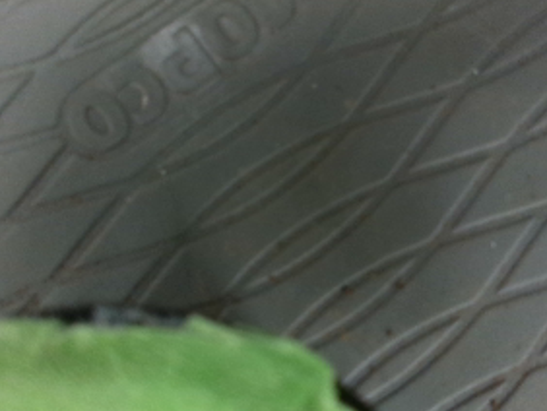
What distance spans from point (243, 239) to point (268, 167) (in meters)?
0.01

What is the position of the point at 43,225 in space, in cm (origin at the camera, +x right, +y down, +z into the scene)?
(-3.0, 0.3, 7.9)

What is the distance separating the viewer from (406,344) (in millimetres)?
79

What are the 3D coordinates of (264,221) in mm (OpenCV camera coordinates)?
(-1, 2, 80)

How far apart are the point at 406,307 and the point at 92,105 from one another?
0.05 m

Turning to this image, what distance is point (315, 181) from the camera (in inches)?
3.15

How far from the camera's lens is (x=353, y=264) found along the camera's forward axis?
79 millimetres

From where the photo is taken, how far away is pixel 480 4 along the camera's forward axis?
82 mm

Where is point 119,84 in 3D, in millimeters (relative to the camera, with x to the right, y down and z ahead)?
(-21, -16, 81)

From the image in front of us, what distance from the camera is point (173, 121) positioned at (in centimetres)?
8.0

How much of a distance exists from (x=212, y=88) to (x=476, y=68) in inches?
1.42

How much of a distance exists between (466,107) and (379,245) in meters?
0.02

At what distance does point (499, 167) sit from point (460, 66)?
1.5cm

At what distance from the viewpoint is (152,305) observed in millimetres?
79

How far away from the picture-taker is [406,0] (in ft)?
0.27

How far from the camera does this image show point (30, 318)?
78 mm

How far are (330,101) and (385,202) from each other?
0.02 metres

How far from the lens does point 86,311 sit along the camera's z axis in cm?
7.9
